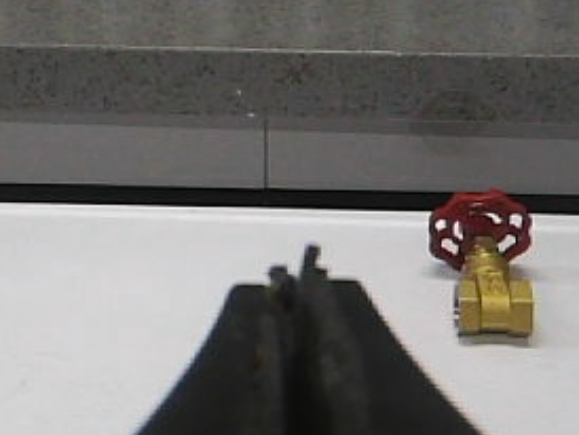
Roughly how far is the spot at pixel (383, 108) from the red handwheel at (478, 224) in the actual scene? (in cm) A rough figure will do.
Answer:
10 centimeters
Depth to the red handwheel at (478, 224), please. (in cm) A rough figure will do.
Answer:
52 centimeters
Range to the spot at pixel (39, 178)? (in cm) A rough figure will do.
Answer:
62 centimeters
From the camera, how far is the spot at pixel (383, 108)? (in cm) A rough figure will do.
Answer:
58 centimeters
